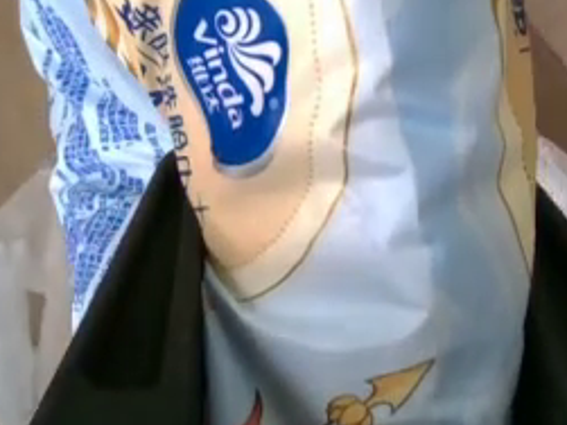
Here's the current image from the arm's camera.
Distance from camera to the pack at (297, 134): does it exceed 10 centimeters?
no

Quick one: depth of pixel (464, 32)?
about 7.8 centimeters

What depth would a depth sensor at the camera report for pixel (333, 132)?
about 7.8 centimeters

Quick check: how far is the pack at (297, 134) from pixel (358, 28)?
about 1.3 centimeters

Checking: how far is pixel (238, 399) from my camera right now?
about 9.2 centimeters

Not the pixel distance, the real one: how far is pixel (222, 129) from pixel (238, 399)?
about 3.3 centimeters

How much distance separates the camera from pixel (358, 28)?
about 7.4 centimeters

